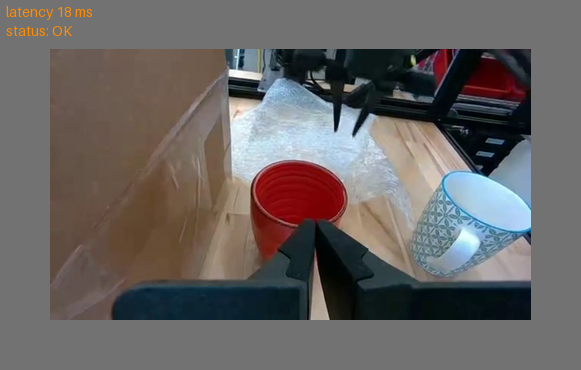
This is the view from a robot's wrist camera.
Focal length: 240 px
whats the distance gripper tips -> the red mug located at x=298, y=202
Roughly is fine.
~16 cm

